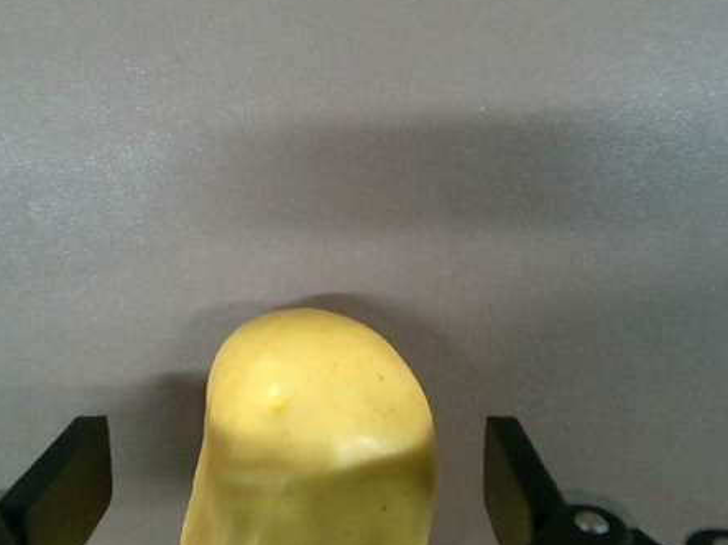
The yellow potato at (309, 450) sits 13.1 cm from the camera.
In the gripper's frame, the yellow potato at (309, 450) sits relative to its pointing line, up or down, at 1.7 cm up.
